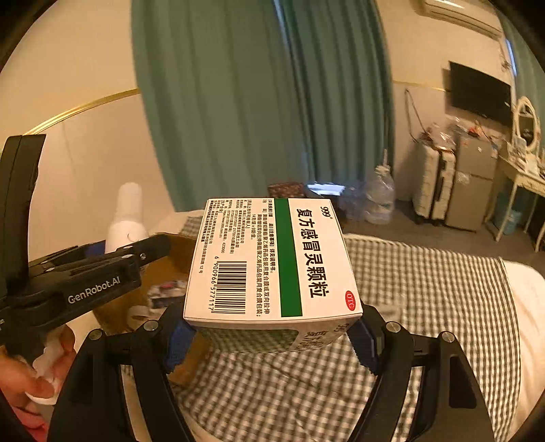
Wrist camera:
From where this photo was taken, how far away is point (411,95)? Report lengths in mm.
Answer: 1222 millimetres.
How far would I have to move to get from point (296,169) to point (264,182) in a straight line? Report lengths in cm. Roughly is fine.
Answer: 58 centimetres.
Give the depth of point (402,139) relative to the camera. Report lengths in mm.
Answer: 1489 millimetres.
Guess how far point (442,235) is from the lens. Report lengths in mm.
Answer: 1271 millimetres.
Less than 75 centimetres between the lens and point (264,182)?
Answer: No.
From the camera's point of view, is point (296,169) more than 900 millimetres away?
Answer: Yes.
